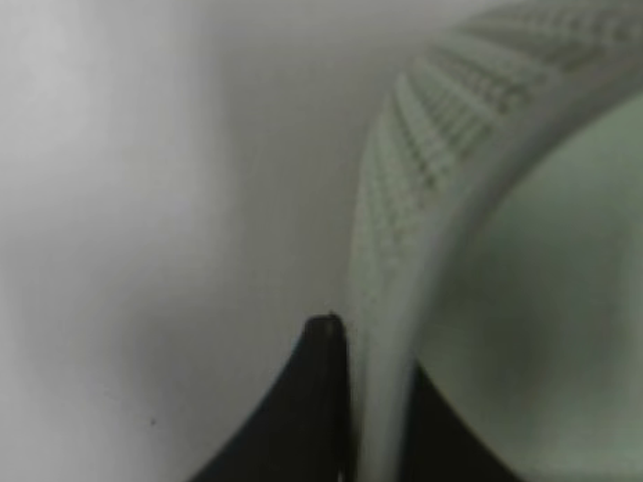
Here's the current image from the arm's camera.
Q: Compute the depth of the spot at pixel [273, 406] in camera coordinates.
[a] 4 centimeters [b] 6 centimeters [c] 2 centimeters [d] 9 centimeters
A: d
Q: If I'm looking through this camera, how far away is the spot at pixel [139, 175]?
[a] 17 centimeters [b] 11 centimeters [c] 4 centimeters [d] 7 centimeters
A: a
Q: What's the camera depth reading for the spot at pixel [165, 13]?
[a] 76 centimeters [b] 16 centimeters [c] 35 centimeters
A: b
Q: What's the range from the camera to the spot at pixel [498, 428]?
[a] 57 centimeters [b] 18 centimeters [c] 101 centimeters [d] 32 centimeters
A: b
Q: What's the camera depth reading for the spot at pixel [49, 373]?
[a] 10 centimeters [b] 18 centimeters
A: b
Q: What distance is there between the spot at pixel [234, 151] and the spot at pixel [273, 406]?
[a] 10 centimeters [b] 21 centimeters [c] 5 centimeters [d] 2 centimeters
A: a
